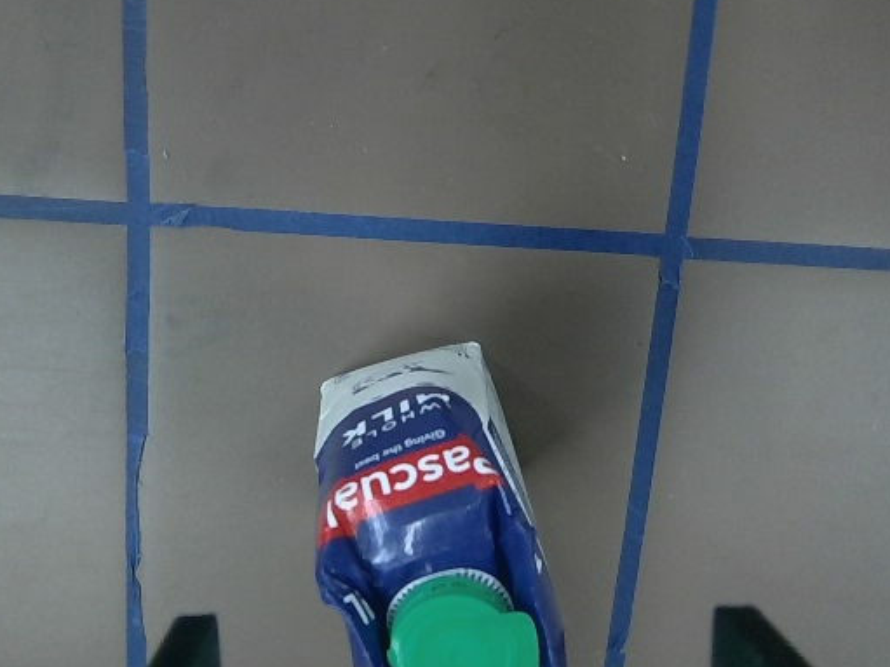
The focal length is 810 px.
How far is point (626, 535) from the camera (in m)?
0.392
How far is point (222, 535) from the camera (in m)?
0.388
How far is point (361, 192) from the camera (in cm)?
35.3
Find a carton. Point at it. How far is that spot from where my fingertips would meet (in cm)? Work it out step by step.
Where the fingertips would meet: at (462, 633), depth ≈ 16.0 cm
Carton: at (415, 474), depth ≈ 21.0 cm
Ahead = object depth - fingertip depth = 21.0 - 16.0 = 5.0 cm
Right of the fingertips ≈ -0.9 cm
Down from the fingertips ≈ -2.2 cm
Distance = √(ahead² + right² + down²) = √(5.0² + (-0.9)² + (-2.2)²) = 5.5 cm
